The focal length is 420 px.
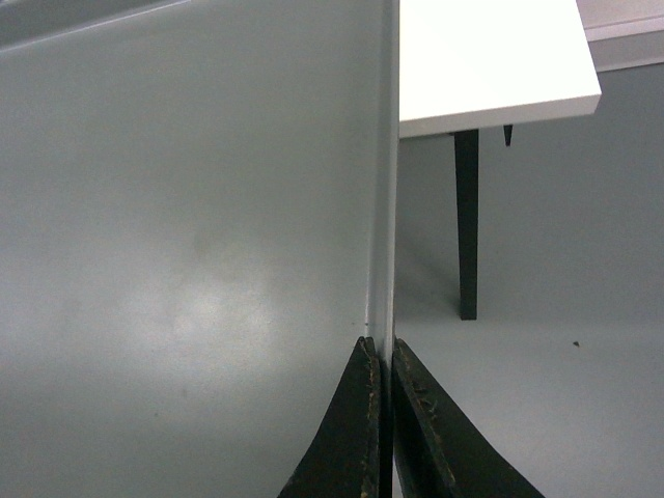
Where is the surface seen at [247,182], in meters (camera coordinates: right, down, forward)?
(-0.031, -0.025, 0.139)

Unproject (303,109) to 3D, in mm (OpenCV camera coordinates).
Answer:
(-13, -51, 145)

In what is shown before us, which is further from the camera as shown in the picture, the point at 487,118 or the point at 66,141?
the point at 487,118

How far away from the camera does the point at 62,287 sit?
14.6 centimetres

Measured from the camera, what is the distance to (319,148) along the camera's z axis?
0.136 m

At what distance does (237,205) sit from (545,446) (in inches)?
35.57

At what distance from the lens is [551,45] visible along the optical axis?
0.339m

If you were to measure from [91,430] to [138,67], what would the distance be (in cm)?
14.6

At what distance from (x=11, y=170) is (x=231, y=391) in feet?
0.499

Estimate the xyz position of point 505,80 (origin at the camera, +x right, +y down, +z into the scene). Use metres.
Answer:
(0.134, -0.141, 0.334)

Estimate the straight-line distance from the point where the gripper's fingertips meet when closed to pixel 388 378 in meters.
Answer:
0.012

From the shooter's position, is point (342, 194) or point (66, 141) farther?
point (66, 141)

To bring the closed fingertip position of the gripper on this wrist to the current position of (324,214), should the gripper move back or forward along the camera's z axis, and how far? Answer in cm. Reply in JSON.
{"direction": "forward", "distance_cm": 2.5}

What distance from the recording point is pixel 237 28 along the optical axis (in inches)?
6.67

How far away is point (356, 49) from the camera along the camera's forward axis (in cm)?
14.7

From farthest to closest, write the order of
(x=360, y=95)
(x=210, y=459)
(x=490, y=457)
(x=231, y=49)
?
1. (x=231, y=49)
2. (x=360, y=95)
3. (x=210, y=459)
4. (x=490, y=457)

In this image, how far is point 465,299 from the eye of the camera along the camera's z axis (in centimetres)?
89.1

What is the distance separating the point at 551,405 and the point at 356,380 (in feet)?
3.030

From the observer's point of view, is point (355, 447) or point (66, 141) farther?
point (66, 141)

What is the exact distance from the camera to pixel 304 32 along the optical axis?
6.20 inches

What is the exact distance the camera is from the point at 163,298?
0.431ft

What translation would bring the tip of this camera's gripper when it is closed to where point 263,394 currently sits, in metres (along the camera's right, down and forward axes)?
(-0.030, 0.015, 0.010)

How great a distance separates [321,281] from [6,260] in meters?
0.132

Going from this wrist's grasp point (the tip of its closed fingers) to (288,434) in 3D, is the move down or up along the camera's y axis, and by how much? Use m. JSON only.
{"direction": "down", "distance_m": 0.023}

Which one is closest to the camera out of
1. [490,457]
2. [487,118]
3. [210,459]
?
[490,457]

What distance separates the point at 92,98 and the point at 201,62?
2.16 inches

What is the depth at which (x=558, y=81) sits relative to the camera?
0.321m
